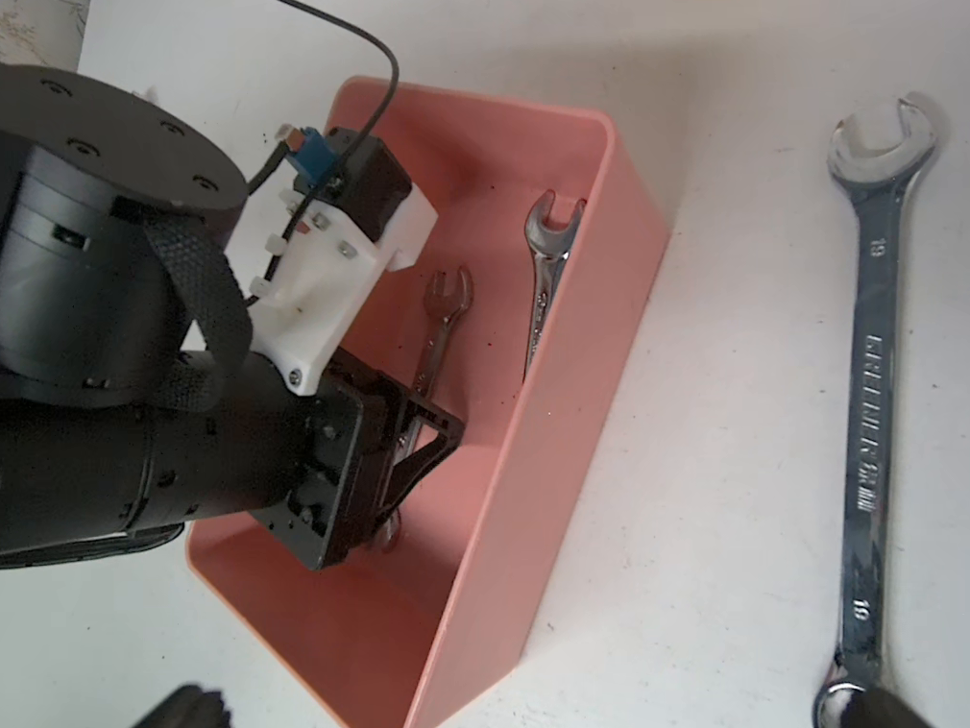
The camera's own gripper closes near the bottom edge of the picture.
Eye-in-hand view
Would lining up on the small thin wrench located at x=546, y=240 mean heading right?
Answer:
Yes.
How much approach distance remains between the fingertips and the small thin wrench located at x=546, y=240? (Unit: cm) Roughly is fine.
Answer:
25 centimetres.
